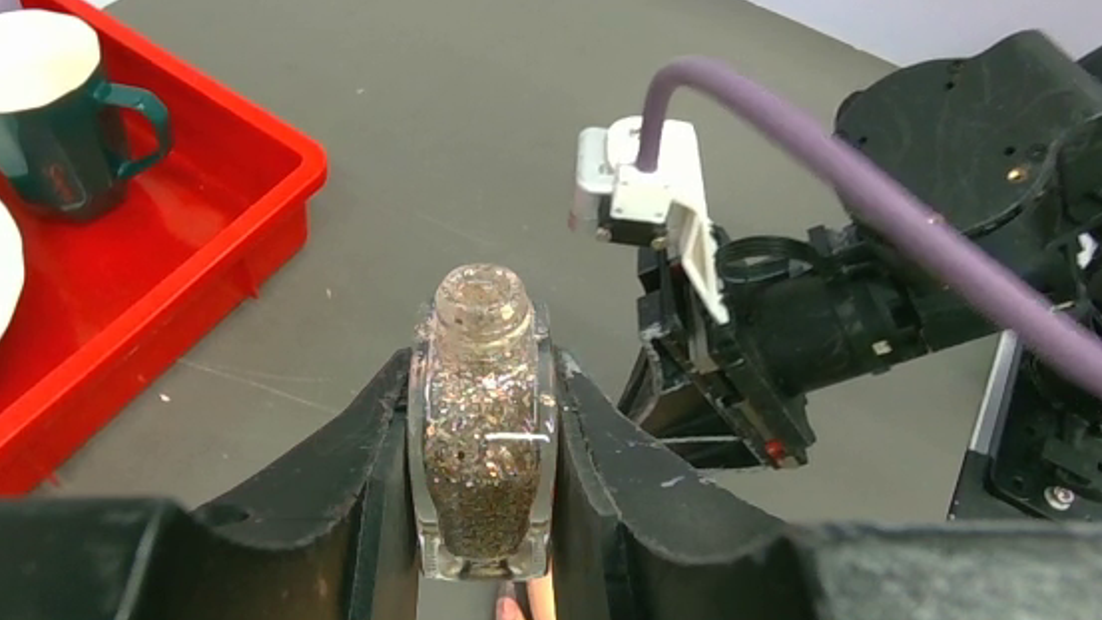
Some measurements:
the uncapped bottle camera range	10cm
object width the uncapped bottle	2cm
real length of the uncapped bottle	5cm
